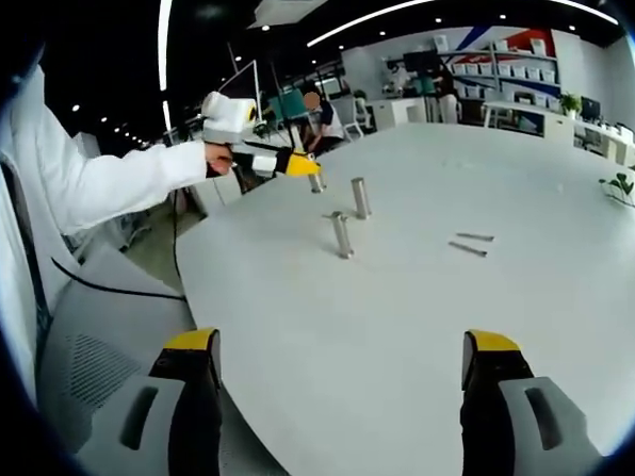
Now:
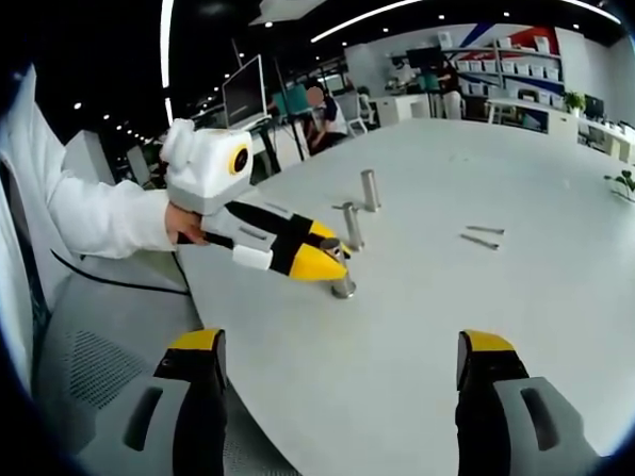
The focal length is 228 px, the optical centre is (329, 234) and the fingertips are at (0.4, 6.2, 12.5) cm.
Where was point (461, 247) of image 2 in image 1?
[451, 254]
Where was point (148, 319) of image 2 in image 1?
[144, 323]
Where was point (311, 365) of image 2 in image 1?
[304, 366]
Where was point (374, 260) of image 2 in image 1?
[365, 266]
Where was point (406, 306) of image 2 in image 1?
[396, 312]
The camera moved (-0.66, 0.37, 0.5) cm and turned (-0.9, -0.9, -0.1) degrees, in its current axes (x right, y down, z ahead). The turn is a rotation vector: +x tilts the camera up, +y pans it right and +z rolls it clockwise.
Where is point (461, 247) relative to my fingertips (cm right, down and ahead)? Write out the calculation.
Same point in image 1: (451, 254)
Lens distortion: too large to triangulate
Estimated depth: about 23.7 cm
Right of the camera: about 15.6 cm
Down from the camera: about 1.6 cm
Offset = (right, down, depth) - fingertips = (15.6, 1.6, 23.7) - (0.4, 6.2, 12.5) = (15.2, -4.6, 11.2) cm
Between the fingers? no
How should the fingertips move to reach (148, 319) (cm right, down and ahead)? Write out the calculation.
Same point in image 1: (144, 323)
Lens distortion: too large to triangulate
Estimated depth: about 20.1 cm
Right of the camera: about -22.6 cm
Down from the camera: about 10.7 cm
Offset = (right, down, depth) - fingertips = (-22.6, 10.7, 20.1) - (0.4, 6.2, 12.5) = (-23.0, 4.5, 7.6) cm
Between the fingers? no
